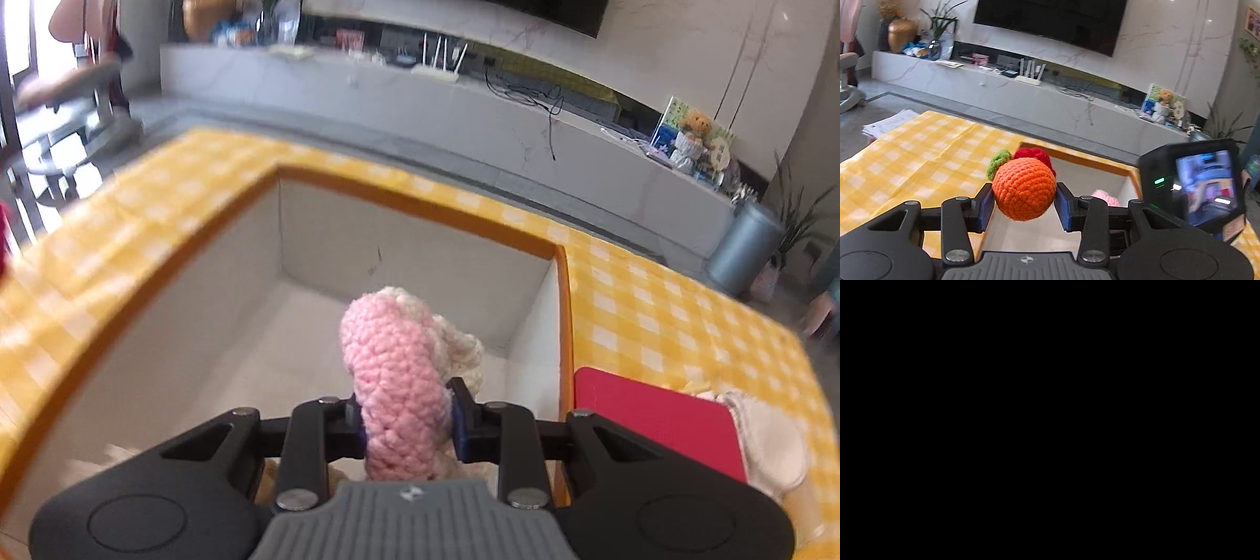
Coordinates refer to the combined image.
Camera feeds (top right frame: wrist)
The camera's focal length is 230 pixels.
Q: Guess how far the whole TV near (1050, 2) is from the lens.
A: 61.5 inches
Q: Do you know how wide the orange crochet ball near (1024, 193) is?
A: 1.4 inches
